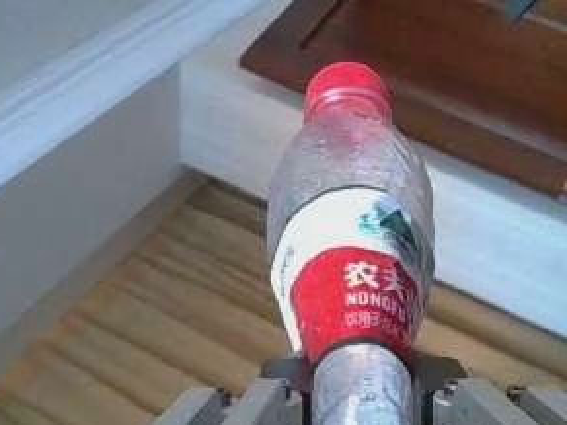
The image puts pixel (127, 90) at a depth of 7 feet.
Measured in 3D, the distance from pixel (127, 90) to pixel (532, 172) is 4 feet.
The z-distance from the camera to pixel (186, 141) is 9 feet.
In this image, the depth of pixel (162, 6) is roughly 8 feet.
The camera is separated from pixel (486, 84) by 7 feet.
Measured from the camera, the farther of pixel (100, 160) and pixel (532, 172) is pixel (100, 160).
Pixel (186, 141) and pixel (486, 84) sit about 3 feet from each other.
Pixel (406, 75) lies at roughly 7 feet from the camera.
